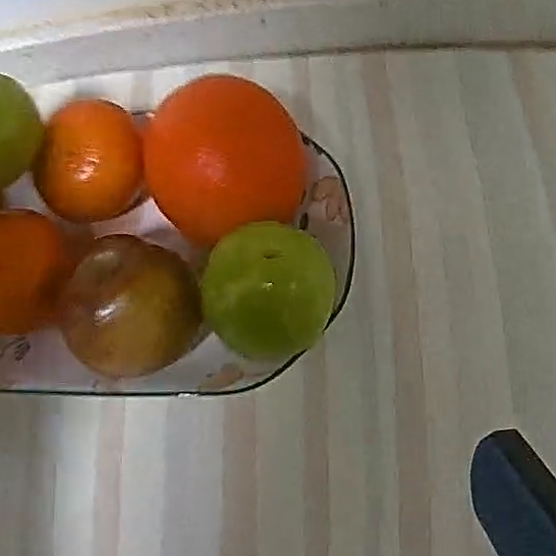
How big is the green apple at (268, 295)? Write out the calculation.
Actual span ≈ 5.7 cm
Edges: (268, 222), (268, 360)
Span in the image = 360 - 222 = 138 px
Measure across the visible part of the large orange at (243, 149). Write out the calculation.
Actual span ≈ 7.4 cm
Edges: (145, 179), (298, 133)
Span in the image = sqrt((298 - 145)^2 + (179 - 133)^2) = 160 px
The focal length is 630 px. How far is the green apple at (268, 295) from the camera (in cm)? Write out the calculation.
Depth = focal length * actual span / span in the image = 630 * 5.7 / 138 = 26.0 cm
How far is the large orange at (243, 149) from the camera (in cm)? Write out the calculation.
Depth = focal length * actual span / span in the image = 630 * 7.4 / 160 = 29.1 cm
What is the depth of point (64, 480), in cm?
29.6
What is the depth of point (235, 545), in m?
0.272
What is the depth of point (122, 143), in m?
0.307
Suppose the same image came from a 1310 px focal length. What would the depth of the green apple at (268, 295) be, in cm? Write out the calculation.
Depth = focal length * actual span / span in the image = 1310 * 5.7 / 138 = 54.1 cm
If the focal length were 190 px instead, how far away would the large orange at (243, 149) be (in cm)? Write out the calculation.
Depth = focal length * actual span / span in the image = 190 * 7.4 / 160 = 8.8 cm
